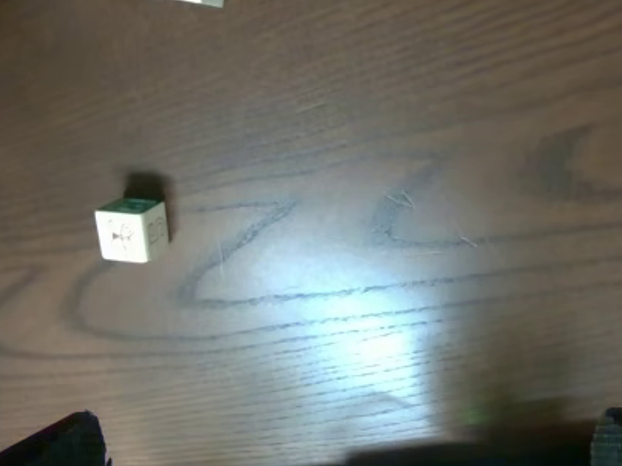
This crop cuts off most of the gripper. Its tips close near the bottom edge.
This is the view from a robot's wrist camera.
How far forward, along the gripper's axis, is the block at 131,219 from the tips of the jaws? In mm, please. 198
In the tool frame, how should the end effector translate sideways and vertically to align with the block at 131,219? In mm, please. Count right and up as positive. -121, -24
